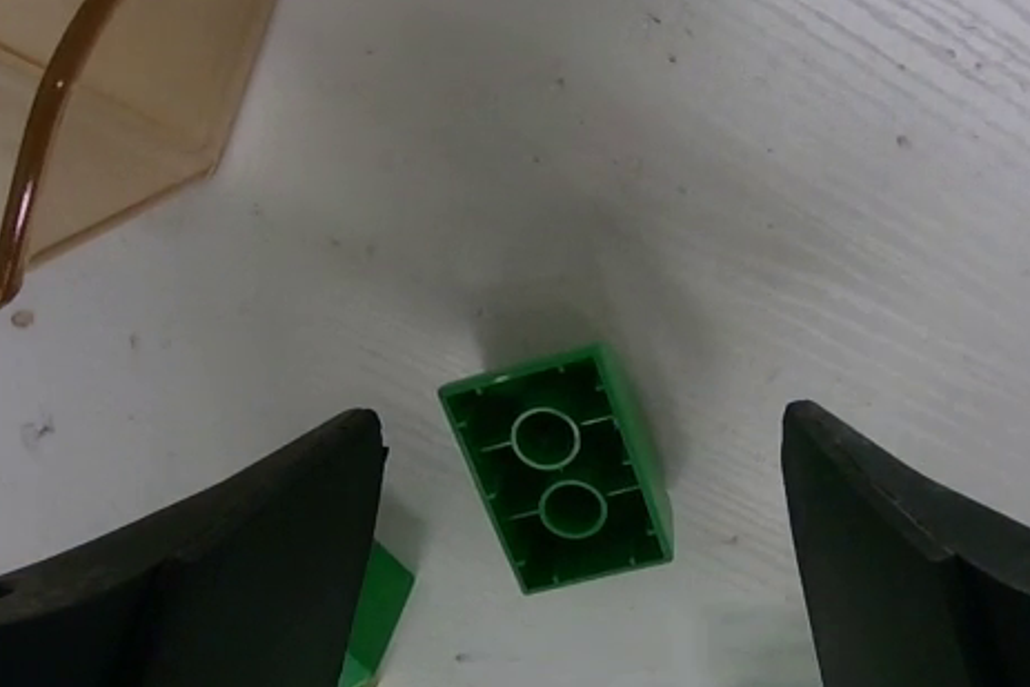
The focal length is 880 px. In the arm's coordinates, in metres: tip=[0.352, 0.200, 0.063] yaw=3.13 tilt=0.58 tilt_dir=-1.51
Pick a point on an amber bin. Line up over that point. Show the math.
Amber bin: pixel (32, 194)
Going straight down, the gripper lands at: (588, 388)
Error right in the image ≈ -0.064 m
Error up in the image ≈ 0.045 m
Image right, in the arm's axes = (cos(yaw), sin(yaw)) = (cos(3.13), sin(3.13)) = (-1.000, 0.012)
Image up, in the arm's axes = (-sin(yaw), cos(yaw)) = (-0.012, -1.000)
Move = error right × image right + error up × image up = -0.064 × (-1.000, 0.012) + 0.045 × (-0.012, -1.000) = (0.063, -0.046) m
Target = tip + move = (0.352, 0.200) + (0.063, -0.046) = (0.415, 0.154) m
Distance to move = √(0.063² + (-0.046)²) = 0.078 m
Already lined up (within 0.02 m)? 0.078 ≥ 0.02, so no
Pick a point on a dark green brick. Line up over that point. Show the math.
Dark green brick: pixel (557, 468)
Going straight down, the gripper lands at: (588, 388)
Error right in the image ≈ -0.006 m
Error up in the image ≈ -0.015 m
Image right, in the arm's axes = (cos(yaw), sin(yaw)) = (cos(3.13), sin(3.13)) = (-1.000, 0.012)
Image up, in the arm's axes = (-sin(yaw), cos(yaw)) = (-0.012, -1.000)
Move = error right × image right + error up × image up = -0.006 × (-1.000, 0.012) + (-0.015) × (-0.012, -1.000) = (0.006, 0.015) m
Target = tip + move = (0.352, 0.200) + (0.006, 0.015) = (0.358, 0.215) m
Distance to move = √(0.006² + 0.015²) = 0.016 m
Already lined up (within 0.02 m)? 0.016 < 0.02, so yes
